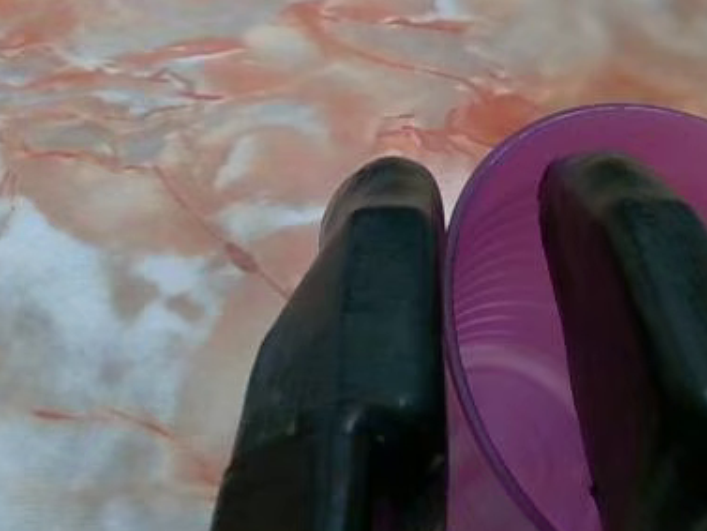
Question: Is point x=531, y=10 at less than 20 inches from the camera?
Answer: Yep.

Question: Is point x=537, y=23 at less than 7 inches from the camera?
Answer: Nope.

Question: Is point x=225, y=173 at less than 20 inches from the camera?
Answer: Yep.

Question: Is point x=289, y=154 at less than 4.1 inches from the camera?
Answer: Nope.

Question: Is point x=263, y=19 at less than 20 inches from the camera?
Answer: Yep.

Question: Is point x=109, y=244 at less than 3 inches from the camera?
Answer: Nope.

